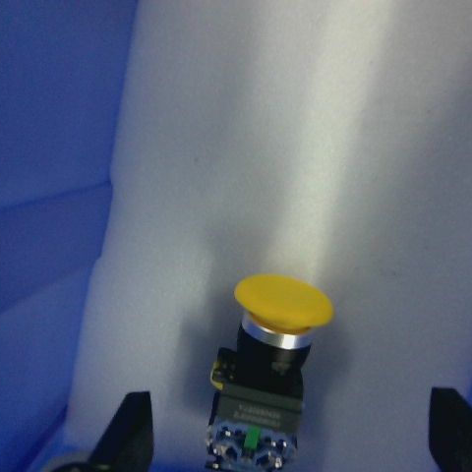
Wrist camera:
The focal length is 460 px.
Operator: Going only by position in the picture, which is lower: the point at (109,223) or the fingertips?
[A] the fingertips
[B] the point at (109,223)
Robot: [A] the fingertips
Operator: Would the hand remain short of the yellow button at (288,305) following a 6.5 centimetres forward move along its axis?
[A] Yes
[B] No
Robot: [B] No
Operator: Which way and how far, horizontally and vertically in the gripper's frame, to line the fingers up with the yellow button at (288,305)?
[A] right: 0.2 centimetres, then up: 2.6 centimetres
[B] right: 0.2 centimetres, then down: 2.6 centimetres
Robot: [A] right: 0.2 centimetres, then up: 2.6 centimetres
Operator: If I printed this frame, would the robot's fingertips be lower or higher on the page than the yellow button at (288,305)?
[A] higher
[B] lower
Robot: [B] lower
